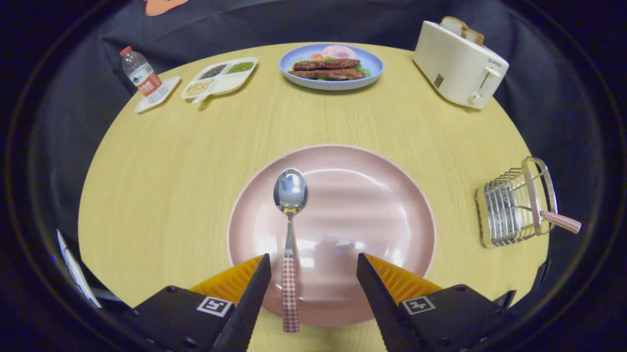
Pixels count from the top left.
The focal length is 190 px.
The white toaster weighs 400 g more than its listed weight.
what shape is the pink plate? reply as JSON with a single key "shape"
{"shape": "round"}
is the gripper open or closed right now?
It's open
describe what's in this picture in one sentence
An open gripper is over a light wooden table with a spoon on a pink plate, a blue plate of food, a white toaster holding bread, a wire basket, a divided white dish and a bottle with a red cap.
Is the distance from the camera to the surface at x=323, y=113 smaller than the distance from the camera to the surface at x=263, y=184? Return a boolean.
false
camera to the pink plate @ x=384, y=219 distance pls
18.7 cm
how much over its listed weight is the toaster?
400 g
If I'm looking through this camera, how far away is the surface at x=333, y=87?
27.9 cm
